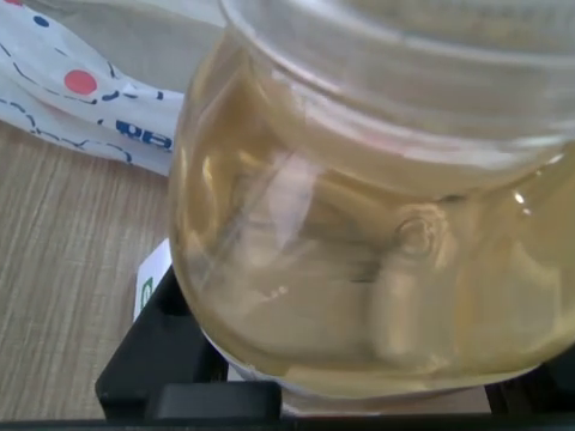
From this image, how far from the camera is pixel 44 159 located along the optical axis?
0.218m

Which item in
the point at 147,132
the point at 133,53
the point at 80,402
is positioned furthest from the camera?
the point at 133,53

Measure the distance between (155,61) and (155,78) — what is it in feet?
0.061

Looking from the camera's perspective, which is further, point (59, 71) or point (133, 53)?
point (133, 53)

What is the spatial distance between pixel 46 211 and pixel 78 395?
0.304 ft

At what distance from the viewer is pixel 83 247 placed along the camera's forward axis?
0.206 m

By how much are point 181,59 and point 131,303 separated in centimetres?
20.0

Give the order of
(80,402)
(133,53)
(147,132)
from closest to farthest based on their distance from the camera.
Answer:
(80,402) → (147,132) → (133,53)

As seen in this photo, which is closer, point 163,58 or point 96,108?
point 96,108

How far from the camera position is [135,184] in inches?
9.41

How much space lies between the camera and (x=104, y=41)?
0.281 metres

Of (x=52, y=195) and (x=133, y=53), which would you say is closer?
(x=52, y=195)

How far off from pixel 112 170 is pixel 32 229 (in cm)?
5.5

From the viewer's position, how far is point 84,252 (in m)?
0.206

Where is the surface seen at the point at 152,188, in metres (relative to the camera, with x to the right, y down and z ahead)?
(-0.082, -0.017, 0.244)

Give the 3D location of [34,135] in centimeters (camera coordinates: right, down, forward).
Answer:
(-14.0, -4.4, 22.1)

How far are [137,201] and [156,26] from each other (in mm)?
162

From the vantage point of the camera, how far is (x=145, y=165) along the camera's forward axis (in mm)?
240

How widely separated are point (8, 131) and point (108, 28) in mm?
119

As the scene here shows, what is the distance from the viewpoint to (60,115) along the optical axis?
210mm

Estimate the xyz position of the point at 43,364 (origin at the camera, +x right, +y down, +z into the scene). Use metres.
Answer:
(-0.106, 0.065, 0.174)

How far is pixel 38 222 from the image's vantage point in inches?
7.92

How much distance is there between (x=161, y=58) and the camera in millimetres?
301
